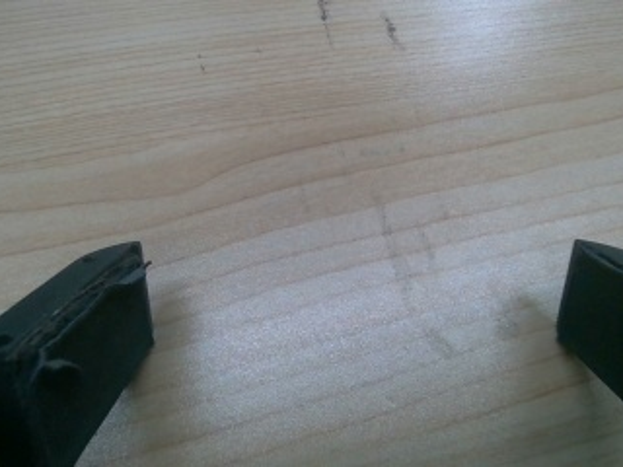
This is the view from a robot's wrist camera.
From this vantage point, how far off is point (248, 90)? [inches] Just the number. 5.3
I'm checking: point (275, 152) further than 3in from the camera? Yep.
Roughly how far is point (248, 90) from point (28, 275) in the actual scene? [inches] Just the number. 3.2
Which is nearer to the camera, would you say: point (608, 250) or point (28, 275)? point (608, 250)
